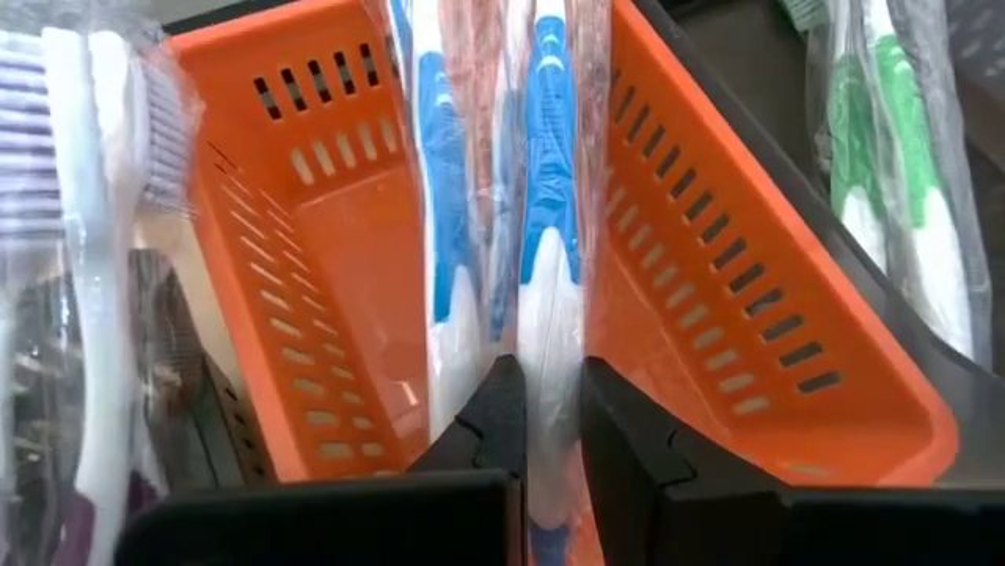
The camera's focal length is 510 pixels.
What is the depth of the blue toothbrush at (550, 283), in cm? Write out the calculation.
Physical span ≈ 1.2 cm
Endpoints: (520, 283), (580, 283)
Apparent span = 580 - 520 = 60 px
Distance = focal length × physical span / apparent span = 510 × 1.2 / 60 = 10.2 cm
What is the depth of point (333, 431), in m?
0.104
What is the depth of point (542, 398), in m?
0.096
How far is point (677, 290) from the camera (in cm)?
14.7
